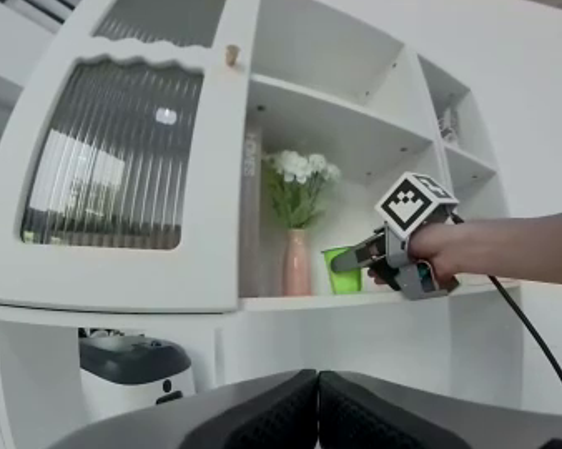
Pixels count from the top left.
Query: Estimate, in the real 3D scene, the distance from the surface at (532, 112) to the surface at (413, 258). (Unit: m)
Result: 0.821 metres
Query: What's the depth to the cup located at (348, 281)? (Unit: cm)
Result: 38.5 centimetres
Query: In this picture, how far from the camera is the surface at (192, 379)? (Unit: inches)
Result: 41.1 inches
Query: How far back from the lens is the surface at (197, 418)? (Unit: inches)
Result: 2.5 inches
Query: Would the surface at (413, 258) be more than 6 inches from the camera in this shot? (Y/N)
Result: Y
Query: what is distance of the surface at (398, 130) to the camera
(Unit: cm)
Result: 44.9 centimetres
